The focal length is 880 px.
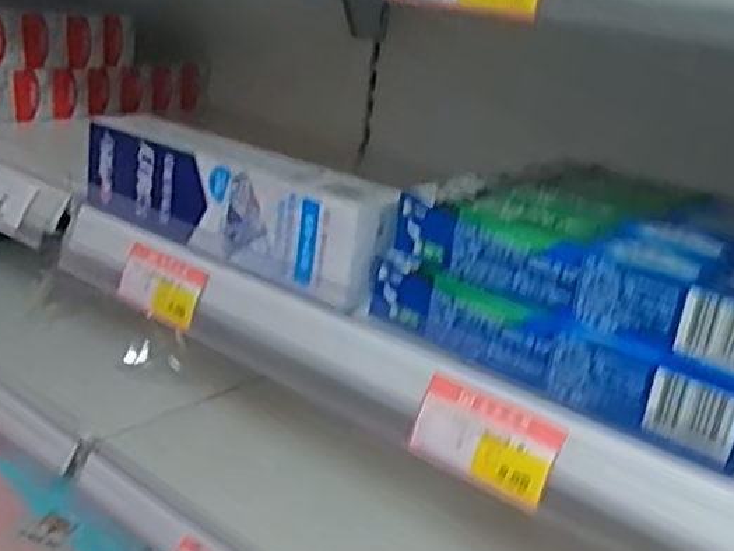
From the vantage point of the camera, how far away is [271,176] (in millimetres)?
475

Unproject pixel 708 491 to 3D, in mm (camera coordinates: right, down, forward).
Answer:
(291, 184, 761)

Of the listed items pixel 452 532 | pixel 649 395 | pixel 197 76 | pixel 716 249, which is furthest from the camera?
pixel 197 76

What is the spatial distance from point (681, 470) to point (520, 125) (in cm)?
39.2

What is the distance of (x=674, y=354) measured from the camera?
0.354 m

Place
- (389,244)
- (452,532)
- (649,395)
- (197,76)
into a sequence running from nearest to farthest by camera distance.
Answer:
1. (649,395)
2. (389,244)
3. (452,532)
4. (197,76)

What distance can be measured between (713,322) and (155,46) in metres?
0.662

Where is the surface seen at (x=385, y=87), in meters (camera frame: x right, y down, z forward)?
(0.016, -0.173, 0.819)

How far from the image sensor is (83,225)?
595 millimetres

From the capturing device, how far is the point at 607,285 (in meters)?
0.370

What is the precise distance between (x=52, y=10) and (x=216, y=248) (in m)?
0.374

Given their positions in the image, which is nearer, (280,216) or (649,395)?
(649,395)

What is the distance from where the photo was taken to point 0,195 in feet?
2.105

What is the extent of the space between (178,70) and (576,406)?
639 millimetres

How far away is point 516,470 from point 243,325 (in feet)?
1.296

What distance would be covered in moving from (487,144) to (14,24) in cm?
46.7

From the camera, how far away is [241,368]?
29.65 inches

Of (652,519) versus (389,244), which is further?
(652,519)

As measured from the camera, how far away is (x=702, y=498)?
30.00 inches

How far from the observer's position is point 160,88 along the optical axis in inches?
34.76

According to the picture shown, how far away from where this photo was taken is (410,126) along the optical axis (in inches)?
33.90

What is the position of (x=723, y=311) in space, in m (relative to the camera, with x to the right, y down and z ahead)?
(0.136, 0.014, 0.344)

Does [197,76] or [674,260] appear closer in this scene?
[674,260]
